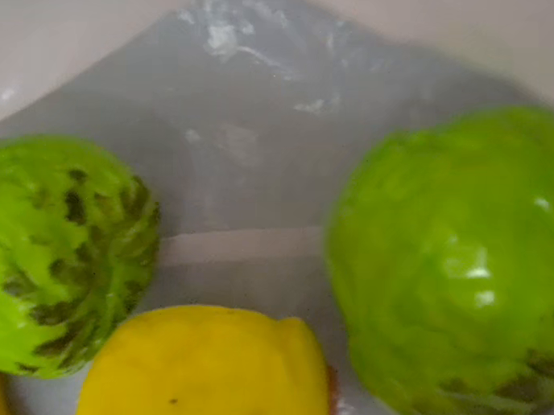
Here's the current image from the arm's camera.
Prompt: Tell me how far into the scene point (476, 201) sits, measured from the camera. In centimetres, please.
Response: ~11.8 cm

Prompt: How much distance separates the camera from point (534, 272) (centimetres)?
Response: ~11.2 cm

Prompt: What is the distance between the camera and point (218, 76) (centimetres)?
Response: ~20.1 cm

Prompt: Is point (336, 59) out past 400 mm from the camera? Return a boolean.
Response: False

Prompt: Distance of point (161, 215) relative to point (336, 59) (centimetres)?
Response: ~7.8 cm

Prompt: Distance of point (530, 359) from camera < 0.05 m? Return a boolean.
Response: False

